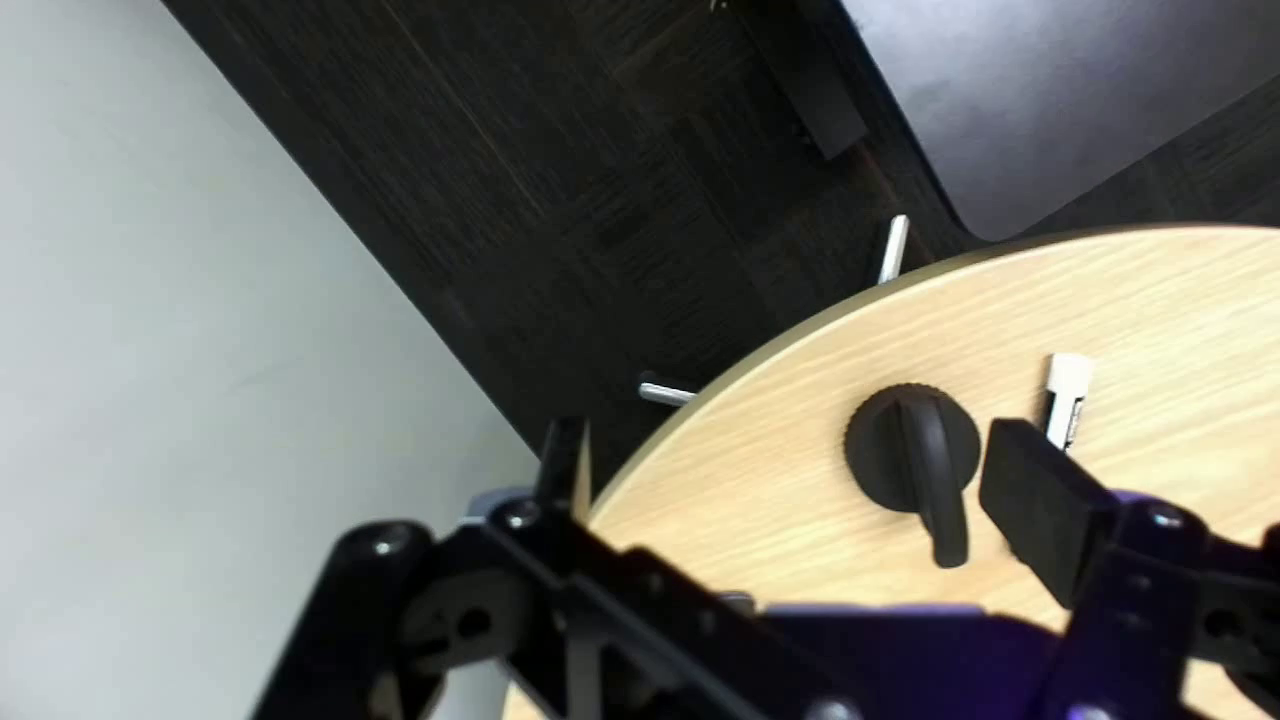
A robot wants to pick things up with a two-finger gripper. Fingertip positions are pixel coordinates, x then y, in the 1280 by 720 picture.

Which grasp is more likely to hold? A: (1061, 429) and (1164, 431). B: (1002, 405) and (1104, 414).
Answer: B

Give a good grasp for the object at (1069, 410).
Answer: [[1022, 387], [1092, 396]]

